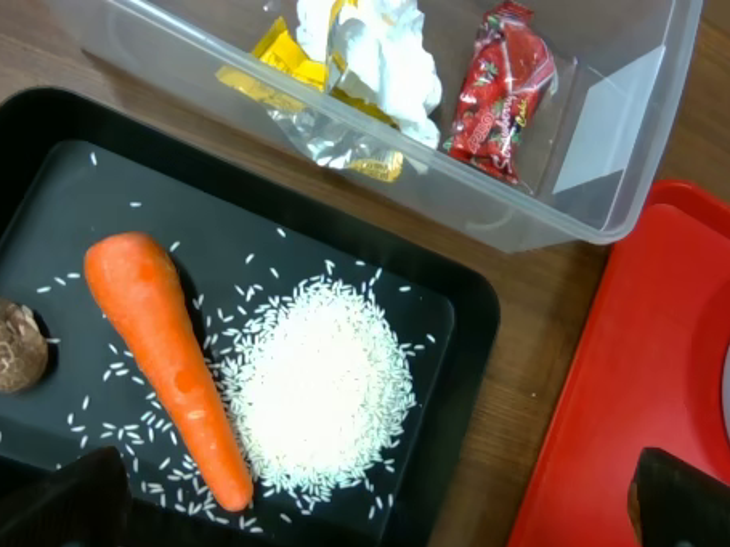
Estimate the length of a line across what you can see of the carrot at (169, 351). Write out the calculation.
Actual size ≈ 14.8 cm
Edge pixels: (111, 235), (246, 505)
Size in the image = sqrt((246 - 111)^2 + (505 - 235)^2) = 302 px
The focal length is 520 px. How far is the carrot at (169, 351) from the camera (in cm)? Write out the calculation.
Depth = focal length * actual size / size in the image = 520 * 14.8 / 302 = 25.5 cm
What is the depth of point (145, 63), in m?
0.263
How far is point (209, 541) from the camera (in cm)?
26.6
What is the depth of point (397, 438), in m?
0.306
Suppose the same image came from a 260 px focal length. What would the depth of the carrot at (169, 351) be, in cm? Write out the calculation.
Depth = focal length * actual size / size in the image = 260 * 14.8 / 302 = 12.7 cm
